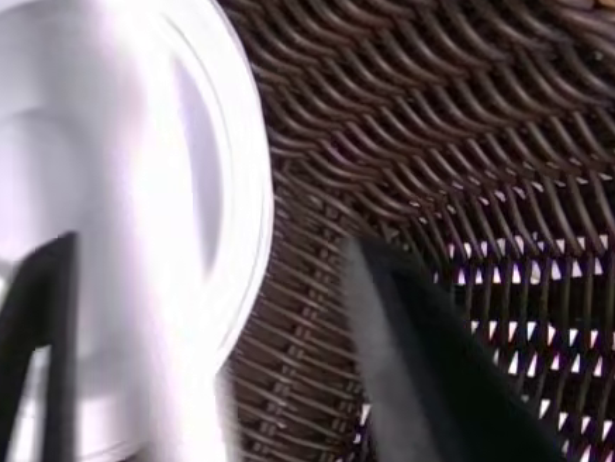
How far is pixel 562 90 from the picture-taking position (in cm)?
21.7

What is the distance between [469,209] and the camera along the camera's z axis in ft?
0.892

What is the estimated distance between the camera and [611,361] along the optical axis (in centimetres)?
25.0

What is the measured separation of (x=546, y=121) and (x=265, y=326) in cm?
9.0

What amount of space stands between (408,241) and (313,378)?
0.173 ft

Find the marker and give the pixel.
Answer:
[134,211]

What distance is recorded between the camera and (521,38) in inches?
8.06

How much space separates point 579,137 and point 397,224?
2.73 inches

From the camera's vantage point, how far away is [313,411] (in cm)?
27.0

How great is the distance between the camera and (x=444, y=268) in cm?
28.6

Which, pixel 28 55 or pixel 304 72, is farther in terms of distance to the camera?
pixel 304 72

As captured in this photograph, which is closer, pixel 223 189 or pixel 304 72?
pixel 223 189

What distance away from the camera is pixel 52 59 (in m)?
0.171

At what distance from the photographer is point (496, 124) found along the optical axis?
0.776 ft

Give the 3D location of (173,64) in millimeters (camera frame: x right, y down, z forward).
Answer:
(-28, -34, 186)

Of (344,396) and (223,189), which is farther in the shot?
(344,396)

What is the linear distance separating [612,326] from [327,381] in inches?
3.07

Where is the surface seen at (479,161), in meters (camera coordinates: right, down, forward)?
(0.044, -0.018, 0.253)
